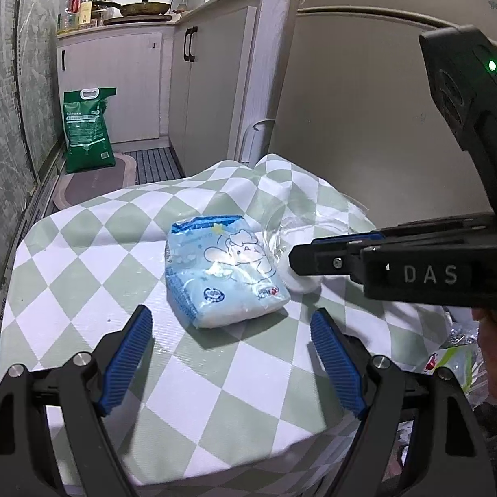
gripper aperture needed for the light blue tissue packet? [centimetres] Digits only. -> 6.2
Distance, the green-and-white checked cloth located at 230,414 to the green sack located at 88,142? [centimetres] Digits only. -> 125.6
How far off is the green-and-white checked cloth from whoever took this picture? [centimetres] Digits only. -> 9.0
